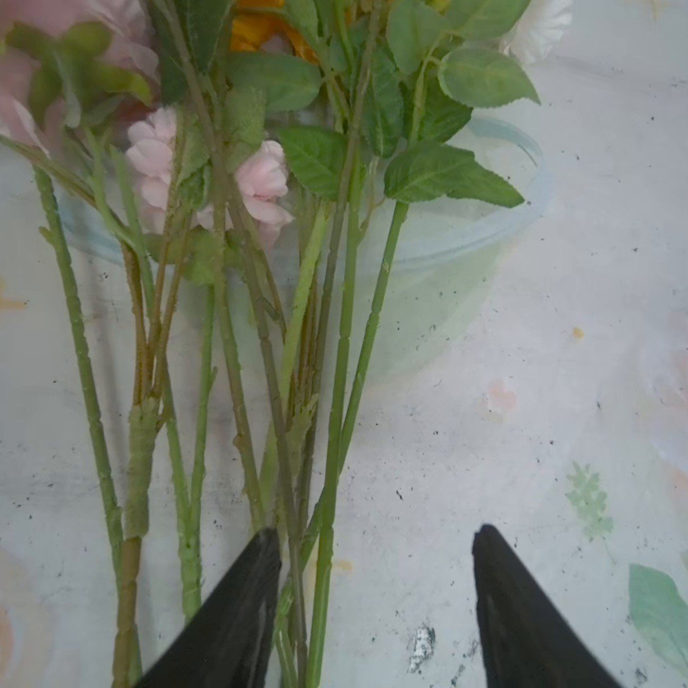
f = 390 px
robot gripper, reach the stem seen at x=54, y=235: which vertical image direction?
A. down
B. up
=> B
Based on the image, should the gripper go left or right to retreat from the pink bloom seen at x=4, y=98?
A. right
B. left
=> A
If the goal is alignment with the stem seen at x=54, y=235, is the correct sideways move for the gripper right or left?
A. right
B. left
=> B
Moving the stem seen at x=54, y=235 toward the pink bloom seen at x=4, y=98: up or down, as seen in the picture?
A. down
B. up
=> B
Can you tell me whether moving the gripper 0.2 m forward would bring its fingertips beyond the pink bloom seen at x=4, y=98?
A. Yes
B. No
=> A
